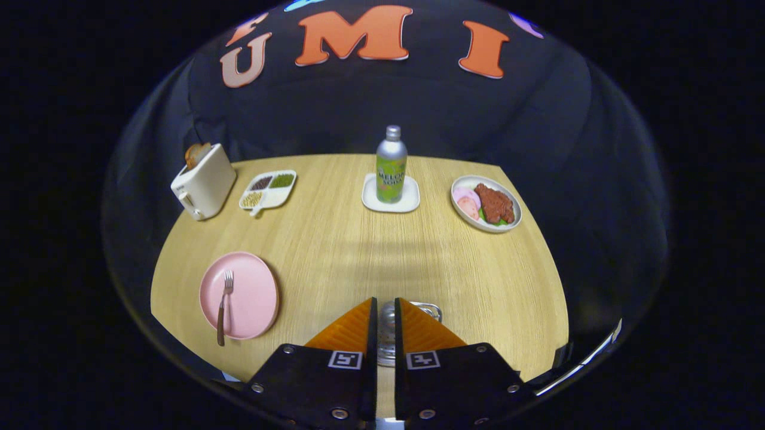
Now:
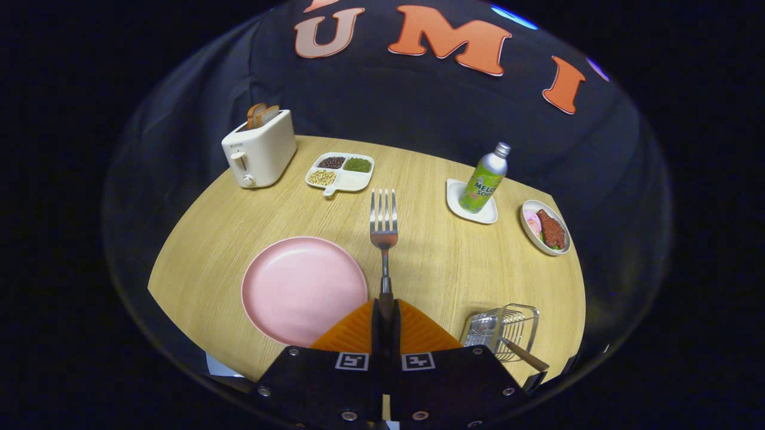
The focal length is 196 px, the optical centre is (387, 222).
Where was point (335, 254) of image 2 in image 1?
[255, 265]
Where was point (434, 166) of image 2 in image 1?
[357, 164]
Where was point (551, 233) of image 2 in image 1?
[492, 208]
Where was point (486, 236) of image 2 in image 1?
[406, 225]
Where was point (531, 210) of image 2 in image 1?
[466, 187]
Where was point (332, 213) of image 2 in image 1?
[259, 229]
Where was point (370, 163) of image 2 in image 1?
[292, 176]
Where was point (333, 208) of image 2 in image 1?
[260, 225]
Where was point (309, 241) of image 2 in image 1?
[237, 257]
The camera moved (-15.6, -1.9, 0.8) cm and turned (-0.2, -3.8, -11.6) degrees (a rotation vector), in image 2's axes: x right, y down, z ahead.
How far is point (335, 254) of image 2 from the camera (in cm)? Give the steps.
Match in image 1: (255, 265)
Lens distortion: too large to triangulate
Depth ≈ 31.9 cm
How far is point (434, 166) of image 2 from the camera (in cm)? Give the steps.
Match in image 1: (357, 164)
Lens distortion: too large to triangulate
Depth ≈ 57.1 cm
